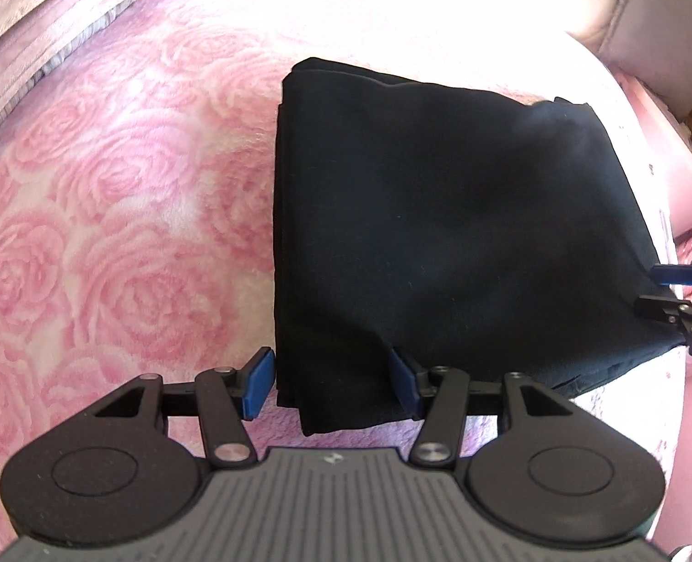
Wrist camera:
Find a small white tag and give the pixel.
Not found

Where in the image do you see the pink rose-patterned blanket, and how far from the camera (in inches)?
(110,235), 7.4 inches

